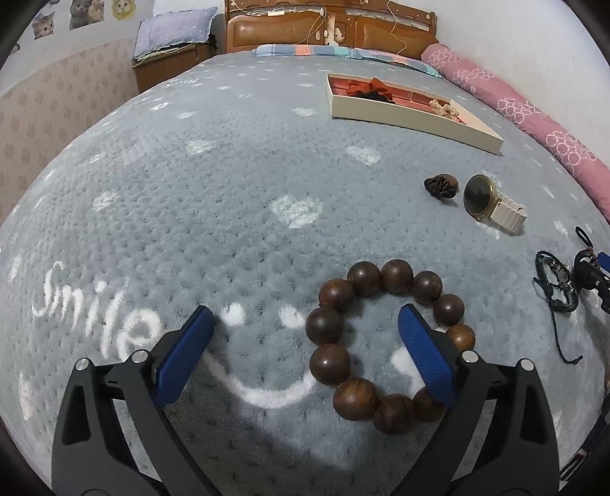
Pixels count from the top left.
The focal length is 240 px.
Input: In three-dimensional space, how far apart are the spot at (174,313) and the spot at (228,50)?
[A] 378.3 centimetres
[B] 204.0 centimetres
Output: B
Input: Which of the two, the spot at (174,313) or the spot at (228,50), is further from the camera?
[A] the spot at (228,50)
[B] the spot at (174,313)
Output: A
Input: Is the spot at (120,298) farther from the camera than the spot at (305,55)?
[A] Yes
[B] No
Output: B
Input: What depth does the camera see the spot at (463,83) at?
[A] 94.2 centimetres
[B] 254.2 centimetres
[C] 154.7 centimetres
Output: A
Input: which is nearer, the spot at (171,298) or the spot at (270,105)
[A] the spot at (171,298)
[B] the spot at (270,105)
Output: A
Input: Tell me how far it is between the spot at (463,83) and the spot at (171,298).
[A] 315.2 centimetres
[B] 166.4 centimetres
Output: B
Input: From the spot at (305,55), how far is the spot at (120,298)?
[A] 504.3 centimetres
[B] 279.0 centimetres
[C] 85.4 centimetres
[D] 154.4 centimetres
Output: D
